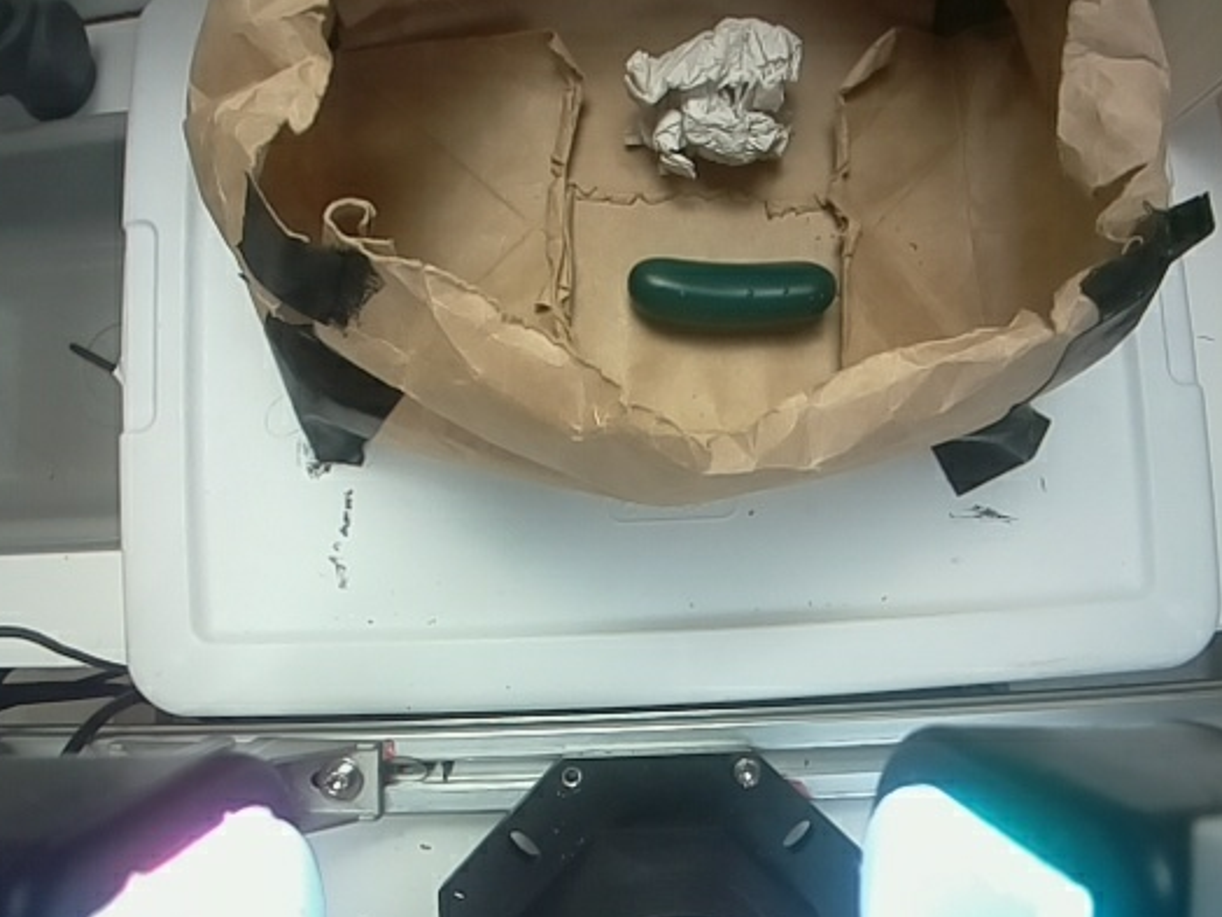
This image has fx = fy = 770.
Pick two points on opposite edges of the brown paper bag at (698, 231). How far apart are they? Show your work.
True span ≈ 23.5 cm
Edge pixels: (222, 231), (1134, 231)
Apparent span = 1134 − 222 = 912 px
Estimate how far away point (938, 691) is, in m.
0.300
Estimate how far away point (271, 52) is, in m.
0.187
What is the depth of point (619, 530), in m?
0.305
